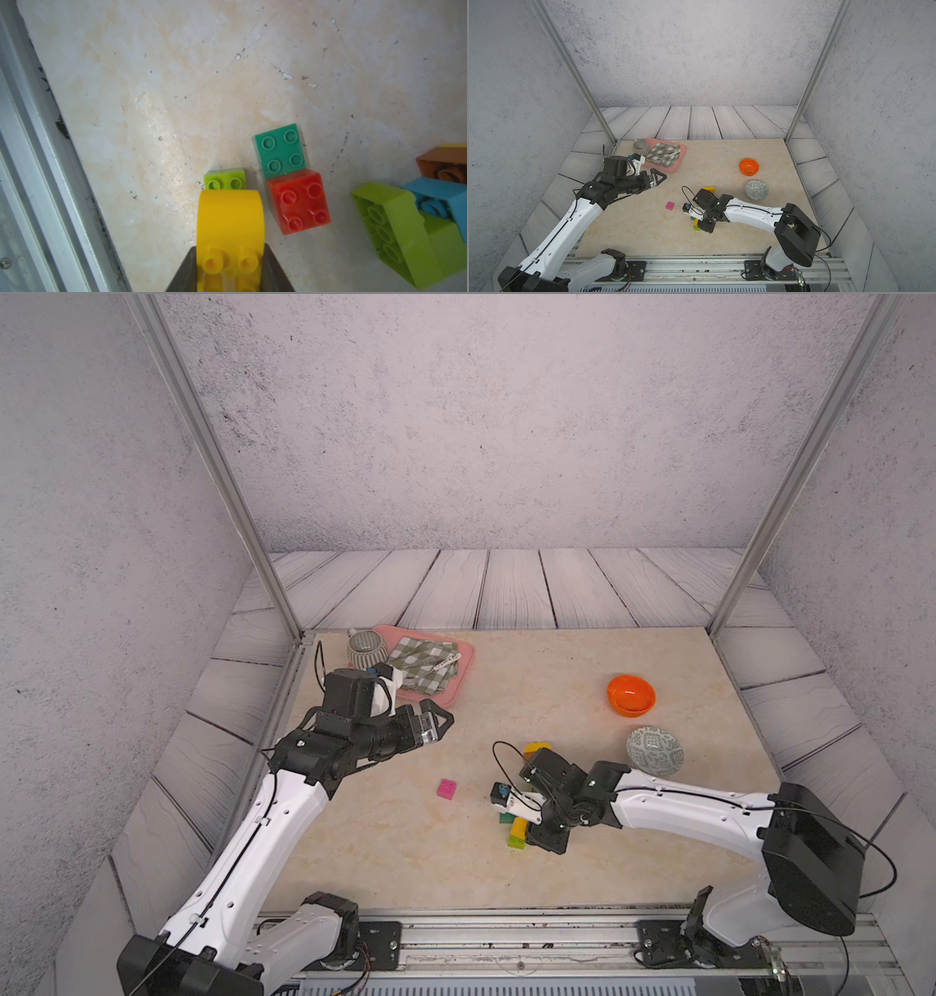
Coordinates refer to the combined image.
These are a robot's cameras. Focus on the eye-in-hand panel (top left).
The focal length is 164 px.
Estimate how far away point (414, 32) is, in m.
0.126
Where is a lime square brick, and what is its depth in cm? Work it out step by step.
Location: (225, 180)
Edge pixels: (203, 179), (245, 178)
Span in the image = √((245 - 203)² + (179 - 178)²) = 42 px
Physical span ≈ 3.1 cm
Depth = focal length · physical span / span in the image = 164 · 3.1 / 42 = 12.1 cm
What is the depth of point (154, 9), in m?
0.134
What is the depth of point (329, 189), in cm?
13.7
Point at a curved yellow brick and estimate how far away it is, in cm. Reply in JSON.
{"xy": [231, 220], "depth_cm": 7.2}
